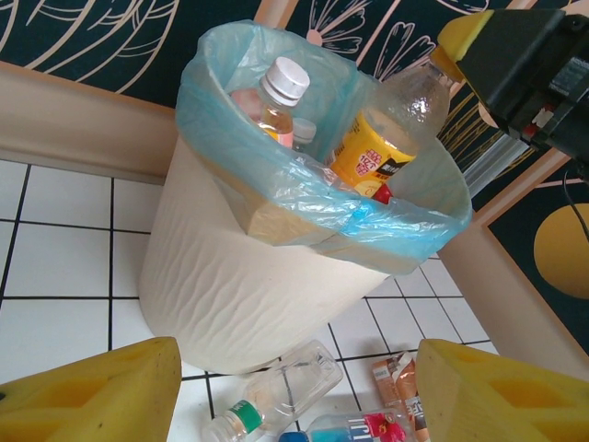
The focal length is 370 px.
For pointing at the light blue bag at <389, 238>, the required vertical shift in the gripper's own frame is down.
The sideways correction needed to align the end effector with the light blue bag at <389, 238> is 5.8 cm to the right.
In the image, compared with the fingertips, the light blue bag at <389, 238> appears higher.
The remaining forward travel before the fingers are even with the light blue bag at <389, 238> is 13.1 cm.
